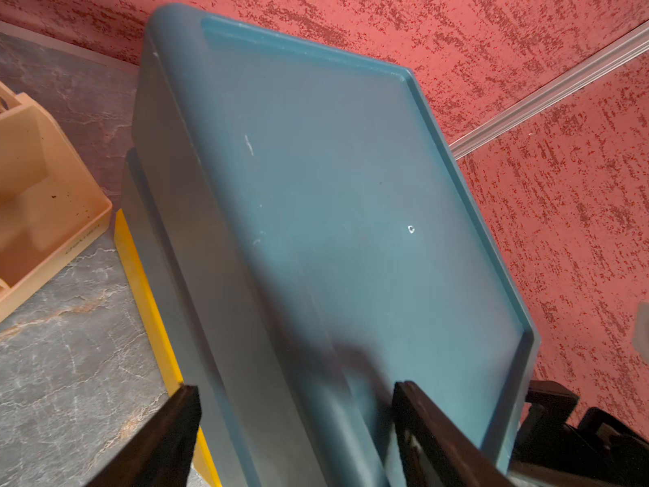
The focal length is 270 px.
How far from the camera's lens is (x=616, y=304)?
1.931ft

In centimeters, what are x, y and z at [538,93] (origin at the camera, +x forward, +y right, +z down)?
(64.0, 45.5, -30.2)

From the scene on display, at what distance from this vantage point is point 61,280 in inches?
8.10

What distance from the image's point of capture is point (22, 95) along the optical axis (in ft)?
0.50

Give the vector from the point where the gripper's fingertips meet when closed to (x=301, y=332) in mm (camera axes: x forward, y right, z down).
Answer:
(-15, 3, -26)

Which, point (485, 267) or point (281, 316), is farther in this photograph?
point (485, 267)

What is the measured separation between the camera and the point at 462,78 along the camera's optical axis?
53.6 cm

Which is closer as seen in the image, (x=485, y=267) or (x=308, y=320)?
(x=308, y=320)

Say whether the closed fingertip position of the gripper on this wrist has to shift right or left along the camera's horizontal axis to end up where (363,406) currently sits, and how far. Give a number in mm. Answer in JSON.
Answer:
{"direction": "right", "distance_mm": 23}

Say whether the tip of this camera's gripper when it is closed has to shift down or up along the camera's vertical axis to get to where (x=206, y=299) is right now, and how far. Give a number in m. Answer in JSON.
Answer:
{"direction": "up", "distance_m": 0.028}

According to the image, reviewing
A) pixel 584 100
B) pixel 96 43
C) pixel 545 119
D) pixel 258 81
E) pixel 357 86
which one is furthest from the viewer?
pixel 545 119

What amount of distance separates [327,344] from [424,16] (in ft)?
1.52

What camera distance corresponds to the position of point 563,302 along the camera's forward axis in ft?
2.11

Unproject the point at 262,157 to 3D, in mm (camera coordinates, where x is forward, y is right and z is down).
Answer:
(104, -25, -31)

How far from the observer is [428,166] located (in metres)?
0.19

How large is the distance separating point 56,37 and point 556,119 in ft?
2.88

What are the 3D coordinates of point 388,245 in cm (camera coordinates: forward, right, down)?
(13.8, 3.0, 0.1)

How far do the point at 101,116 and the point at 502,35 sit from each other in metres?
0.58

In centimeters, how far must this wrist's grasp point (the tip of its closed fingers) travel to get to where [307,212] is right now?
6.4

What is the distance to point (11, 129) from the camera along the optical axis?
0.15 m

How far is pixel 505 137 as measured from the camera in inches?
28.07

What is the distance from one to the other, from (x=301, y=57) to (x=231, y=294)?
0.387ft

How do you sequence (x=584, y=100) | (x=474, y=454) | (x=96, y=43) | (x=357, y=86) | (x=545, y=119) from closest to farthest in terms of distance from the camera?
1. (x=474, y=454)
2. (x=357, y=86)
3. (x=96, y=43)
4. (x=584, y=100)
5. (x=545, y=119)

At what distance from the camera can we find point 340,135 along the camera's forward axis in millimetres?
140

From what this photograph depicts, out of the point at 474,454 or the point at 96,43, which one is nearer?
the point at 474,454

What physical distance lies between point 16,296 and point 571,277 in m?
0.86

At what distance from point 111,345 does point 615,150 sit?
85.9 centimetres
